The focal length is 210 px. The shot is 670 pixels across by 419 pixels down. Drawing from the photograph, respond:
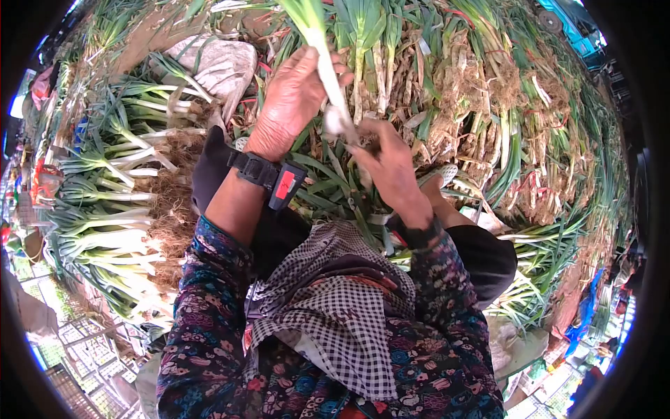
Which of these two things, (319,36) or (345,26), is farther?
(345,26)

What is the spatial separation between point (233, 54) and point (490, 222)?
1.329m

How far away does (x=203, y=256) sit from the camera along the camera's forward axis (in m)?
0.255

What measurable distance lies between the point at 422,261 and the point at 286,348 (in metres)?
0.231

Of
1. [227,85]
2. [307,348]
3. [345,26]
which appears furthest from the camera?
[227,85]

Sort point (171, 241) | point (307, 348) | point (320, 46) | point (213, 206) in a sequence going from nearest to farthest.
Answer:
point (307, 348) < point (320, 46) < point (213, 206) < point (171, 241)

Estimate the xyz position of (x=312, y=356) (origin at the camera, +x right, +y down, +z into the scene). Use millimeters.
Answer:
(-14, 154, 177)

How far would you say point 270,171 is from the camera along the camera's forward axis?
0.915 ft

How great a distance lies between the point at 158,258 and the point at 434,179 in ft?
3.046

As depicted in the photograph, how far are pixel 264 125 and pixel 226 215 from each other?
12.7cm

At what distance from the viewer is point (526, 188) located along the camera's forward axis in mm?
670

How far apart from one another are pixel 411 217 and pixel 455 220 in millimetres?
371

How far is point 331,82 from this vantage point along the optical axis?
0.266 metres

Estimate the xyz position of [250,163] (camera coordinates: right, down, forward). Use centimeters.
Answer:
(-9.6, -5.1, 25.7)

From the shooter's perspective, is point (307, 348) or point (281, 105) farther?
point (281, 105)

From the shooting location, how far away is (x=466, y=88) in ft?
1.516

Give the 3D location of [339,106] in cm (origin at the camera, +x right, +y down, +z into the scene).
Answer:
(2.0, -14.4, 29.2)

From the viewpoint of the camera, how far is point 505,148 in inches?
24.83

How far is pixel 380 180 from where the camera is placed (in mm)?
289

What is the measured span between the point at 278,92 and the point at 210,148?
0.175 meters

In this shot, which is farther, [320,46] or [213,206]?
[213,206]

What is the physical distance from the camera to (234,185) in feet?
0.861

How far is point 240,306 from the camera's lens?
273mm
